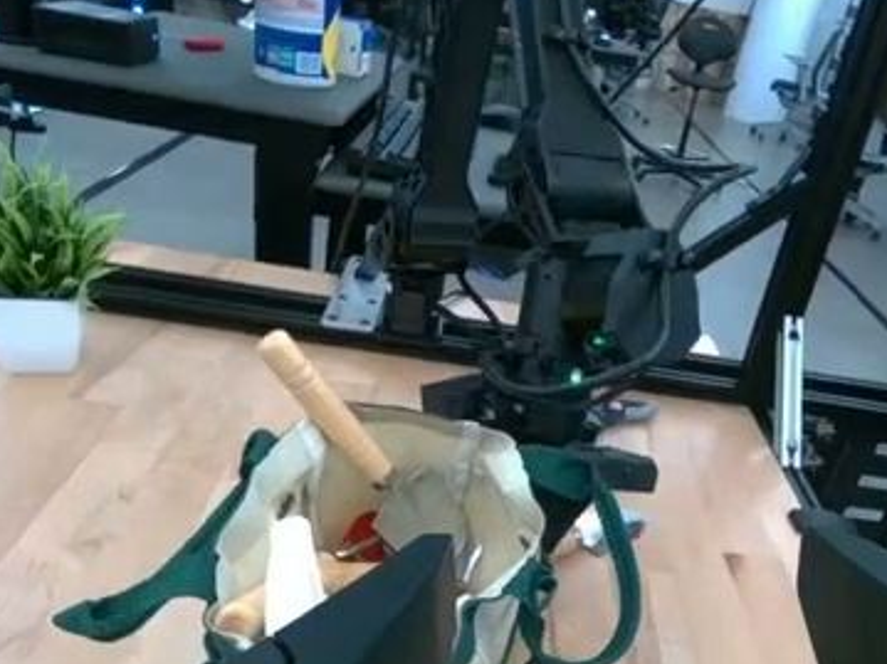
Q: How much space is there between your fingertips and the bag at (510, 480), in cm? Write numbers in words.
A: twenty-nine centimetres
